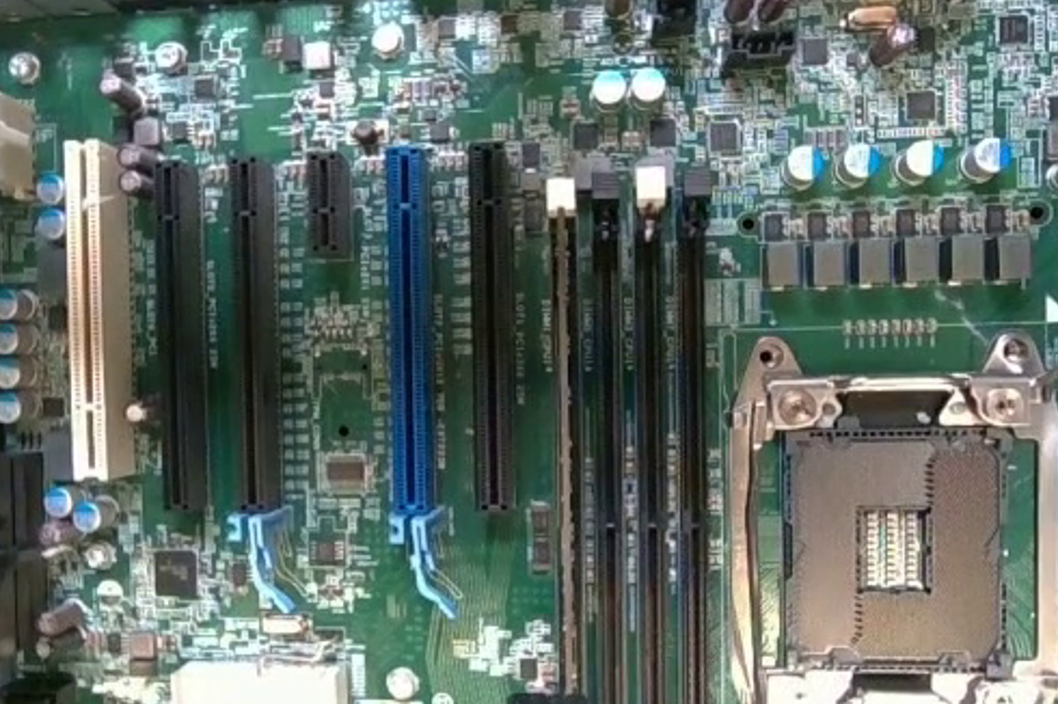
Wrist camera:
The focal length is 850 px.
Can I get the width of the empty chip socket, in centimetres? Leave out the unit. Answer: 4.9
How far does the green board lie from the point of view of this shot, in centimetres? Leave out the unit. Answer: 22.2
